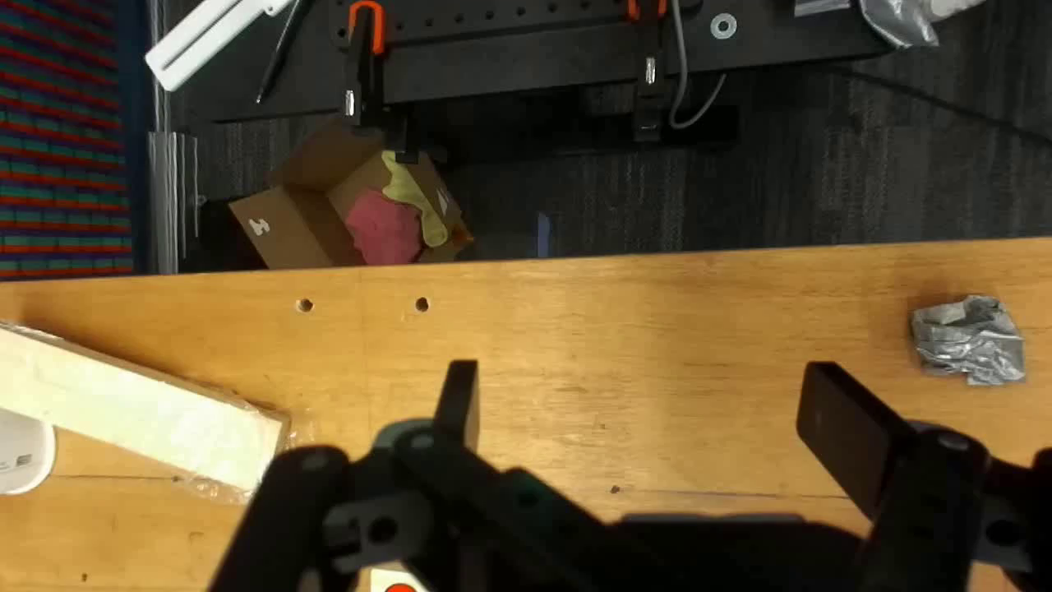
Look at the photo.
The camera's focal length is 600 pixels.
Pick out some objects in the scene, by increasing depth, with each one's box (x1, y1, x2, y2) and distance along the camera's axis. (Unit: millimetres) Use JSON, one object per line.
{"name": "crumpled silver tape", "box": [911, 295, 1026, 386], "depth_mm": 298}
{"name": "light wooden block", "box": [0, 324, 287, 490], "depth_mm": 390}
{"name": "clear plastic bag", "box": [173, 390, 316, 505], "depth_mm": 401}
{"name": "white plastic container", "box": [0, 409, 56, 495], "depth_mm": 432}
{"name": "cardboard box", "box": [230, 118, 470, 269], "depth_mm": 1111}
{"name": "yellow cloth", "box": [382, 150, 450, 247], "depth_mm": 1215}
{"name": "red cloth", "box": [345, 189, 423, 265], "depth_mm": 1225}

